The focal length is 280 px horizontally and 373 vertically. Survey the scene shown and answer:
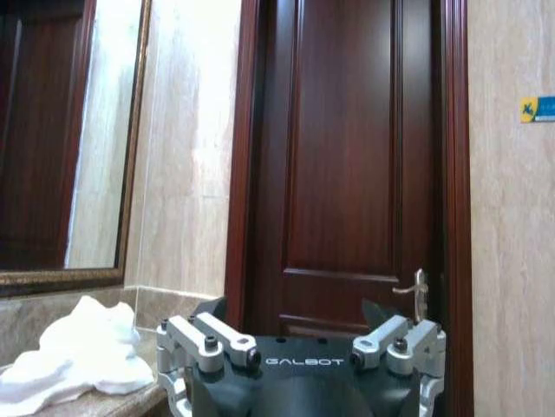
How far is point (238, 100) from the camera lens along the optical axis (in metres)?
1.103

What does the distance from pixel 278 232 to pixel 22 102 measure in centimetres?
146.0

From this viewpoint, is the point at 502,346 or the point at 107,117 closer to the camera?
the point at 502,346

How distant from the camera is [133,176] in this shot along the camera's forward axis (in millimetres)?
1065

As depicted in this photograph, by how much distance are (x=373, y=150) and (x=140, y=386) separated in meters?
0.937

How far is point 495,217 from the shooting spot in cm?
88.6

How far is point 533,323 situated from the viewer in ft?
2.752

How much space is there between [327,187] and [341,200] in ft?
0.217

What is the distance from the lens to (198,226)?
1.107 metres

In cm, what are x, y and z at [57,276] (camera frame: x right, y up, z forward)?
(-62.8, -13.8, 79.2)

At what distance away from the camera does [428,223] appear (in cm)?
101.1

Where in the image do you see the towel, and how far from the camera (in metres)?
(78, 356), 0.611 metres

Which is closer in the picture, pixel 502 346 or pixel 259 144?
pixel 502 346

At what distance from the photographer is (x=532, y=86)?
911 millimetres

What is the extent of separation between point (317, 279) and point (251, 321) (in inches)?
11.34

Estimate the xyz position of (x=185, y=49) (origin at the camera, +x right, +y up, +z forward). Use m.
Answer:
(-0.412, 0.518, 1.214)

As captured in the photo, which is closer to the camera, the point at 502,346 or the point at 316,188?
the point at 502,346

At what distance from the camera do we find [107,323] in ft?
2.236
